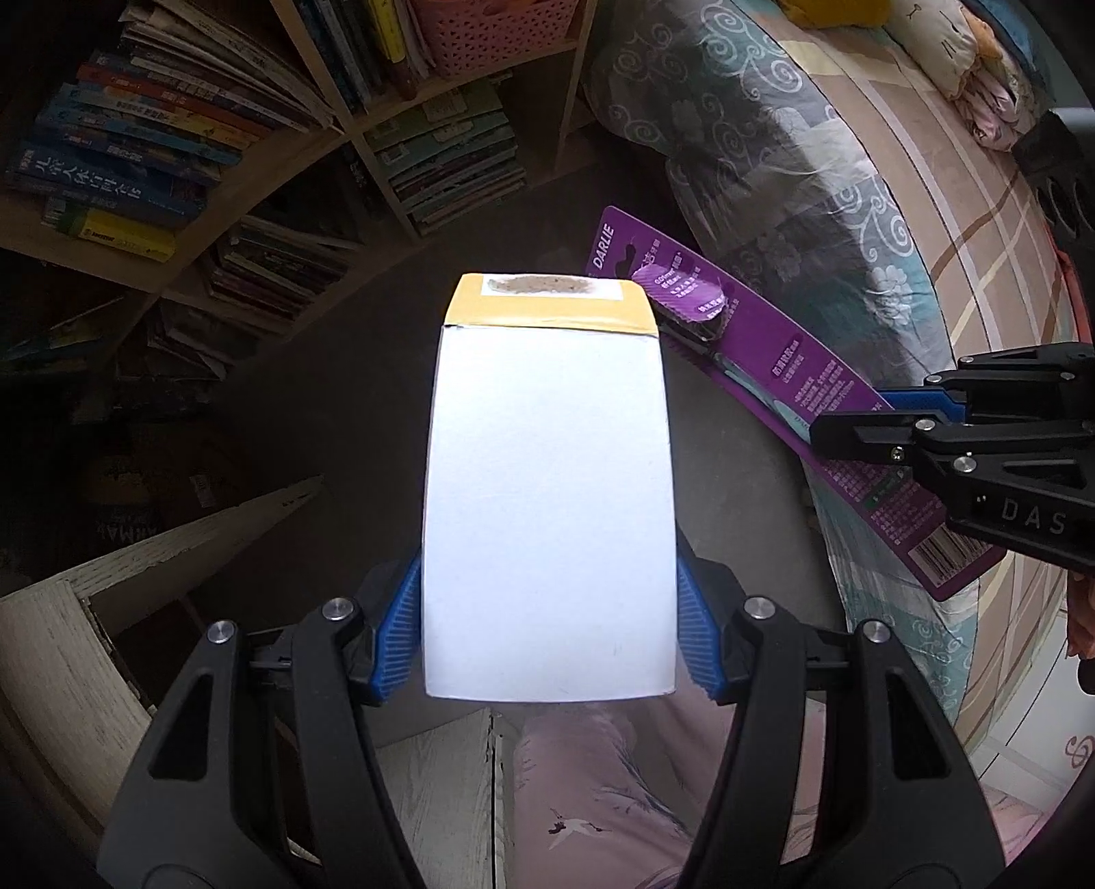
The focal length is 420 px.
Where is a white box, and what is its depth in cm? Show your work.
Position in the image: (549, 532)
Opposite edges: (426, 487), (671, 487)
Apparent size = 671 - 426 = 245 px
Real size ~ 5.8 cm
Distance = focal length * real size / apparent size = 420 * 5.8 / 245 = 9.9 cm
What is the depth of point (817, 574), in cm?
79.5
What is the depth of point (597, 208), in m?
0.74
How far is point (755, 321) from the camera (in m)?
0.15
